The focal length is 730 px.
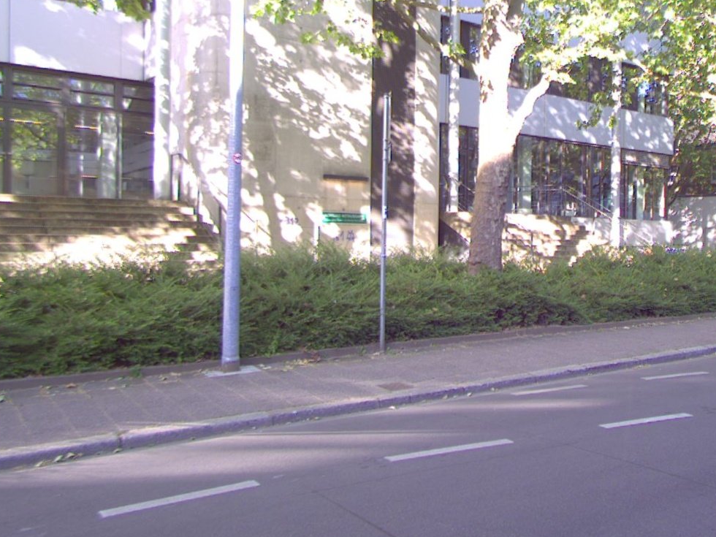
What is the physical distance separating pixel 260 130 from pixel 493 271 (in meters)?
8.12

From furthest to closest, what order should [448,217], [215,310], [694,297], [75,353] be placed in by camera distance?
[448,217], [694,297], [215,310], [75,353]

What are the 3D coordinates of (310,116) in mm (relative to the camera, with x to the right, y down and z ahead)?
(-1101, -3529, 17830)

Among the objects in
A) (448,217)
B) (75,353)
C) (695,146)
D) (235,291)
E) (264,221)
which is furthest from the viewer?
(695,146)

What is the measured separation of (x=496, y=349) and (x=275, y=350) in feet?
9.42

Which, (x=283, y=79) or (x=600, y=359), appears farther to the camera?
(x=283, y=79)

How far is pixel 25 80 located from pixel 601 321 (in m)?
17.5

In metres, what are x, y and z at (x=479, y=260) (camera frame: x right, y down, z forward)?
(1.92, -0.12, 11.30)

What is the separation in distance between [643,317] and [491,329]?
355 centimetres

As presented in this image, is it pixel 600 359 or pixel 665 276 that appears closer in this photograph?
pixel 600 359

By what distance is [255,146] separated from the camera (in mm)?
17177

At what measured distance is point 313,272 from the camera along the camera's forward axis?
33.5ft

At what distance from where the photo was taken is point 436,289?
1051 cm

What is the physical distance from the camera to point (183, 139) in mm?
17753

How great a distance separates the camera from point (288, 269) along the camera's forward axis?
10368mm

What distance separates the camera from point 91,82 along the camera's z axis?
22123mm

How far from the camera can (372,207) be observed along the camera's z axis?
61.6 feet

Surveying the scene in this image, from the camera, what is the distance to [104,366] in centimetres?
802

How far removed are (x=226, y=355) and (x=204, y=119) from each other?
1007 cm

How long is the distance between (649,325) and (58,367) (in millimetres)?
8770

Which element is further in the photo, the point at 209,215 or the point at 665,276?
the point at 209,215

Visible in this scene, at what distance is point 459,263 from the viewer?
12.0 meters

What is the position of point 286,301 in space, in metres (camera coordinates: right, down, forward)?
(-0.87, 0.40, 9.41)
